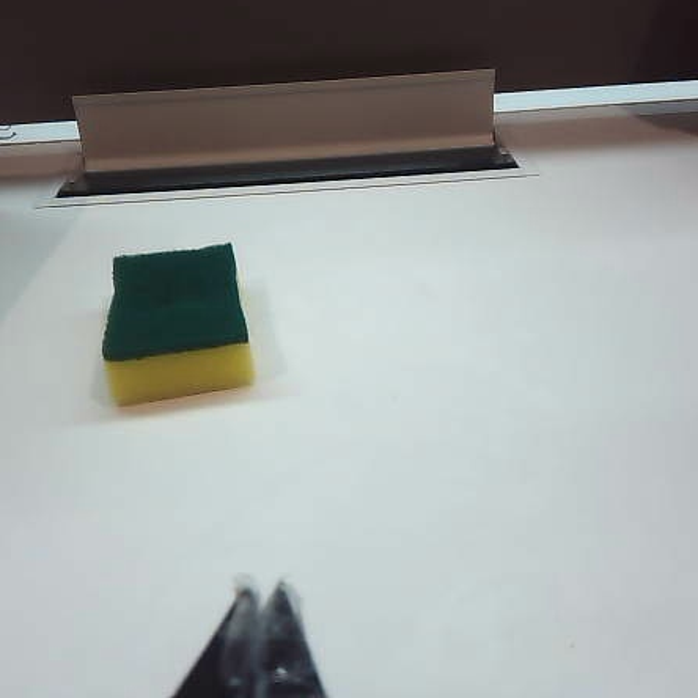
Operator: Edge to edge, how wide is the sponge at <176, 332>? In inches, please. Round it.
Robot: 3in
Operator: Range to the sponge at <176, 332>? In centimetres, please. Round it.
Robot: 35cm
